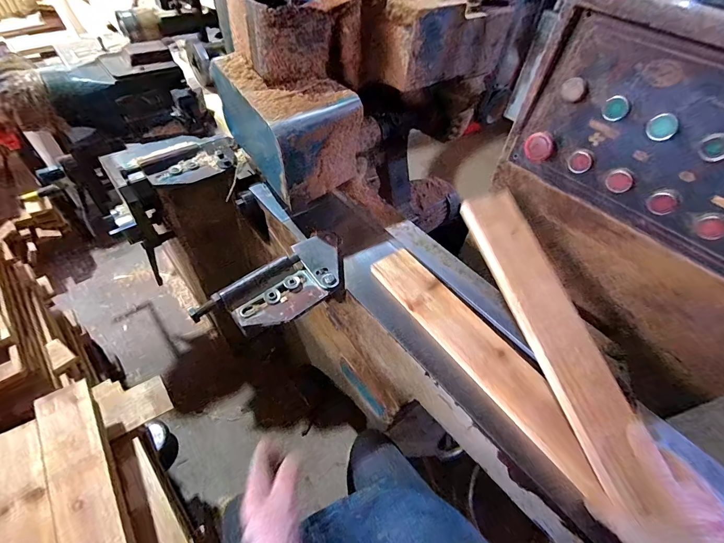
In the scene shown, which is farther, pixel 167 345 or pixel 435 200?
pixel 167 345

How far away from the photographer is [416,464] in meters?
1.23

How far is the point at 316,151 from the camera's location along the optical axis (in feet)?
2.03

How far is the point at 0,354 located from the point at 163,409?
12.17 inches

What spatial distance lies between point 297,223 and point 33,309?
0.79m

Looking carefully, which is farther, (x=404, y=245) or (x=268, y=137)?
(x=404, y=245)

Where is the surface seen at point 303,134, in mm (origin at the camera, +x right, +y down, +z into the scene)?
(-98, -229, 580)

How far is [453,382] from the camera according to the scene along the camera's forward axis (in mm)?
523

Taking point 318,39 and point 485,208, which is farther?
point 318,39

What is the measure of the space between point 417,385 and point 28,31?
2.03m

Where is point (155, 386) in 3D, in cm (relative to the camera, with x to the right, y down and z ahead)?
(-47.2, 26.4, 79.4)

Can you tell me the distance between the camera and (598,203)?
498 mm

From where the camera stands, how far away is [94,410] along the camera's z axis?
0.66 m

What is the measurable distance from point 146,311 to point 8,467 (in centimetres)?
105.9

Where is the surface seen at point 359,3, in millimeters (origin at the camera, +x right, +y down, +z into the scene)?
(-5, -468, 606)

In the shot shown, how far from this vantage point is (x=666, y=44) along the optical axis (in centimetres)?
38.4

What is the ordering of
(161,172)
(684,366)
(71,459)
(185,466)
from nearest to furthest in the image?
(684,366) < (71,459) < (161,172) < (185,466)

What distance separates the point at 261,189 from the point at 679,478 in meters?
0.82

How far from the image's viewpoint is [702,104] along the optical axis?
0.39 m

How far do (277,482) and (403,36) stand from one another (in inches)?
30.41

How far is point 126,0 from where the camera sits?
1.62 m

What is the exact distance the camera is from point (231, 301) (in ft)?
1.83

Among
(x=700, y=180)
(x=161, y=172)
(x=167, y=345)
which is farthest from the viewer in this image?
(x=167, y=345)
